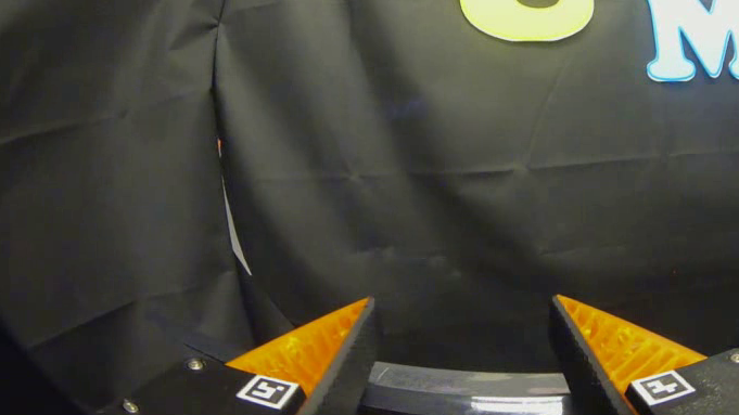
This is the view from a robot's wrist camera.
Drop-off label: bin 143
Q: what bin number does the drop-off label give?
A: bin 143
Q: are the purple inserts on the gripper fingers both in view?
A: Both in view, but they're orange.
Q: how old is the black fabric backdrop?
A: The photo doesn't show how old the fabric is.
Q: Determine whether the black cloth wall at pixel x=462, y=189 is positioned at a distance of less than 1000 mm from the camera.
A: yes
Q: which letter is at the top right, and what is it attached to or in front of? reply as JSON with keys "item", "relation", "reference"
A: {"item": "letter M", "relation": "in front of", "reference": "black fabric"}
